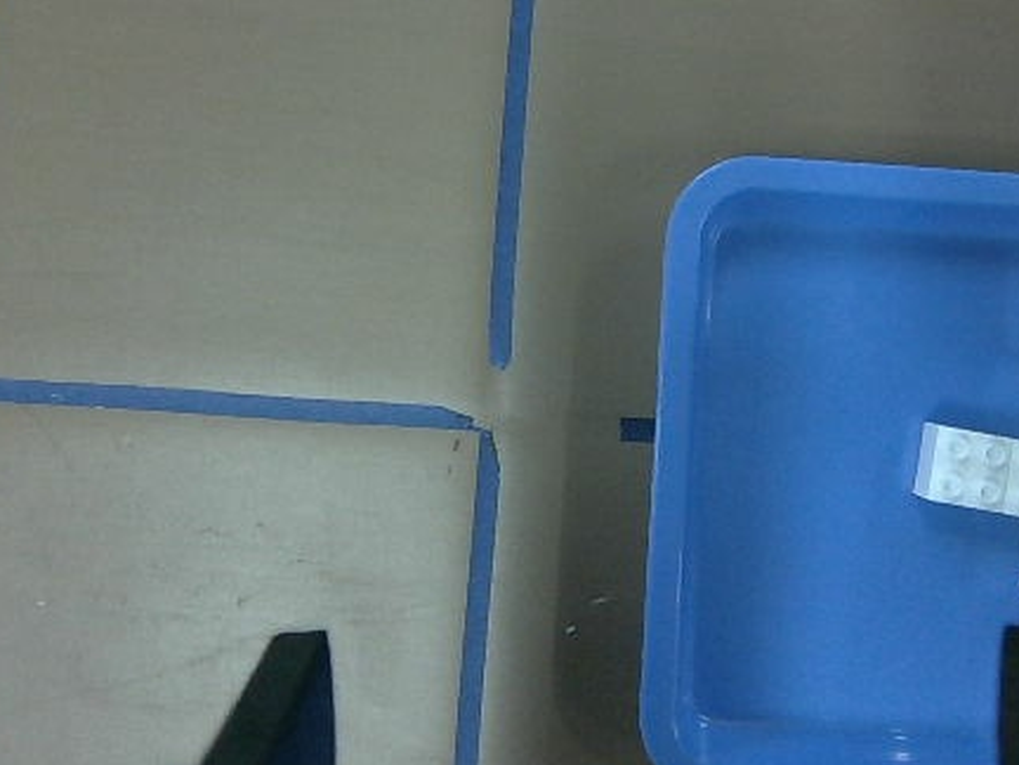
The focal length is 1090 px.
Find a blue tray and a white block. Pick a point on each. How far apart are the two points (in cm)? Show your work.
Blue tray: at (855, 303), depth ≈ 48.7 cm
White block: at (970, 468), depth ≈ 46.6 cm
Gap in the image plane ≈ 8.2 cm
Depth gap = 48.7 - 46.6 = 2.1 cm
Total distance = sqrt(gap in the image plane^2 + depth gap^2) = sqrt(8.2^2 + 2.1^2) = 8.5 cm
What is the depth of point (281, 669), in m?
0.132
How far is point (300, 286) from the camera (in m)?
0.481
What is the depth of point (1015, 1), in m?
0.500
